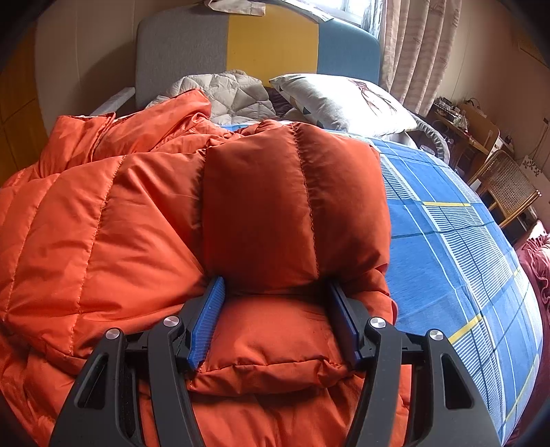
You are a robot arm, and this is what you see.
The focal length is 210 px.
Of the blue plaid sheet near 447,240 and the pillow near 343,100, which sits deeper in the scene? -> the pillow
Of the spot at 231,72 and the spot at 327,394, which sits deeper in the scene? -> the spot at 231,72
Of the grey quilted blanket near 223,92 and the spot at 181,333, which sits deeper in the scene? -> the grey quilted blanket near 223,92
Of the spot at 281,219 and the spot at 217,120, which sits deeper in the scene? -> the spot at 217,120
